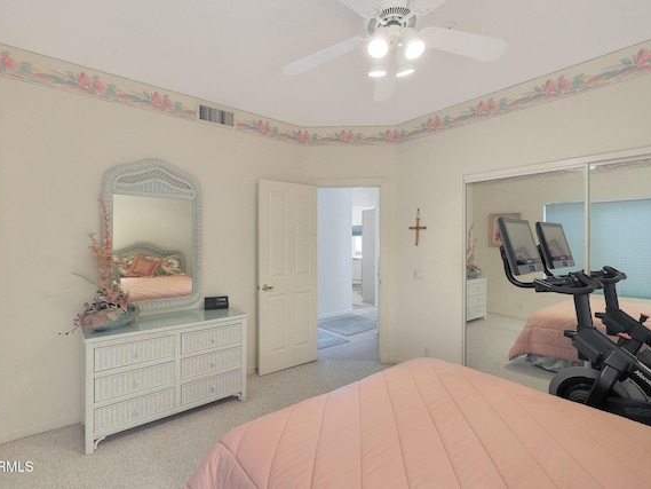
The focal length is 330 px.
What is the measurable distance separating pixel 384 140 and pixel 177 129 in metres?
2.15

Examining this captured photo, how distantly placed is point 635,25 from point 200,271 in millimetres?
3570

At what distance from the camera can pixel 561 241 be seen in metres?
2.38

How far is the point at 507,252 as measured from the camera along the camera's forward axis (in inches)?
75.8

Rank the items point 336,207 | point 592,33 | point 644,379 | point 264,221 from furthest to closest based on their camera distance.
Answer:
point 336,207
point 264,221
point 592,33
point 644,379

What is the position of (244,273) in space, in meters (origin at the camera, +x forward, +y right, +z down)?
(3.35, -0.84, 0.29)

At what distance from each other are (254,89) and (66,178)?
5.33 feet

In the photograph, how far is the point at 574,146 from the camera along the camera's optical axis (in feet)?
8.29

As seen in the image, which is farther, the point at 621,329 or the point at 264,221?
the point at 264,221

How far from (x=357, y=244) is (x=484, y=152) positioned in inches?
301

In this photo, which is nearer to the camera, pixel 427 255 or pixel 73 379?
pixel 73 379

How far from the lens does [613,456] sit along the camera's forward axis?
115cm

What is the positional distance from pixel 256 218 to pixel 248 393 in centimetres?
169

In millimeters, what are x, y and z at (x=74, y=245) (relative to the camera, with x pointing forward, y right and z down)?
(2402, -1881, 8)

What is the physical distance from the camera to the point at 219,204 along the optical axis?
3.16 meters

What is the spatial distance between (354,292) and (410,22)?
746 centimetres

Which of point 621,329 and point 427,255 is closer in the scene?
point 621,329

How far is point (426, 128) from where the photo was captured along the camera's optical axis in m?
3.43

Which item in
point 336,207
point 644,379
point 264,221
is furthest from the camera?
point 336,207

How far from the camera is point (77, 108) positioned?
7.92 feet

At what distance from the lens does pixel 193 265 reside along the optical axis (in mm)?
2981

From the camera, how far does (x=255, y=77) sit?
2620mm

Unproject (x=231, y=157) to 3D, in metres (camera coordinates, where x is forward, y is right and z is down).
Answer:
(3.25, -0.94, -0.87)
